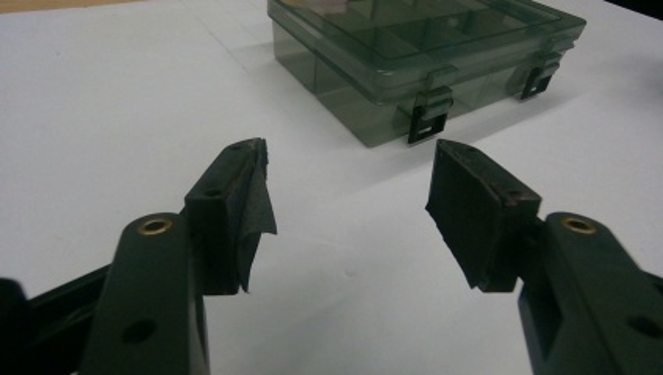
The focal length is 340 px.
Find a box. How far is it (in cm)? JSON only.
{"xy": [404, 63], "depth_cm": 17.8}
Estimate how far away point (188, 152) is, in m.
0.188
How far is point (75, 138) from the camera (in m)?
0.186
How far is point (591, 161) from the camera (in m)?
0.219
